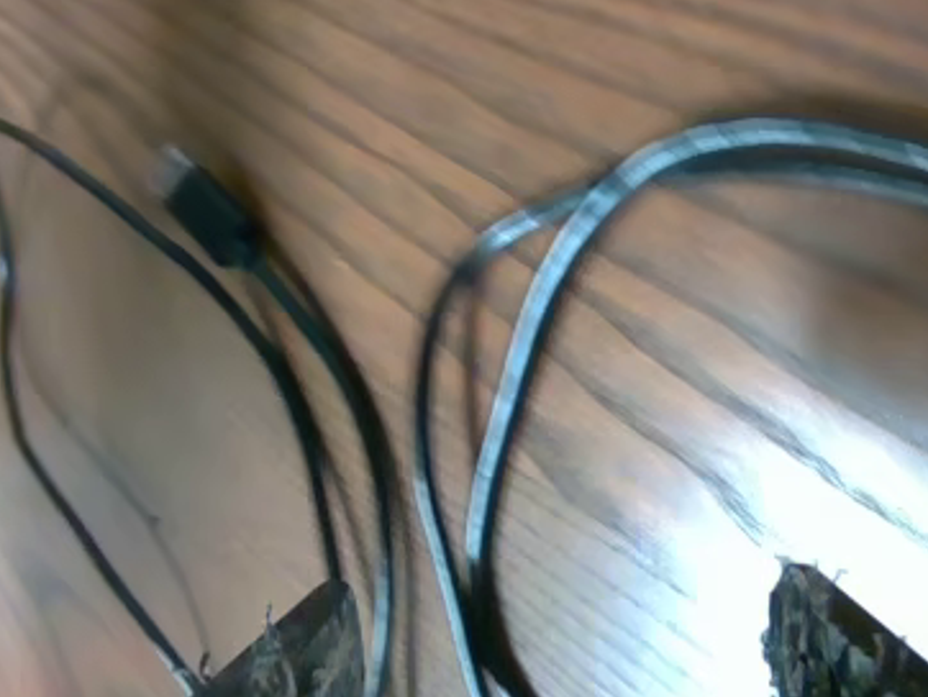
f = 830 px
Does the black plug come before or after the image centre in a left-to-right scan? before
To separate the black plug from the gripper, is it good advice to move the black plug toward the camera image's right? no
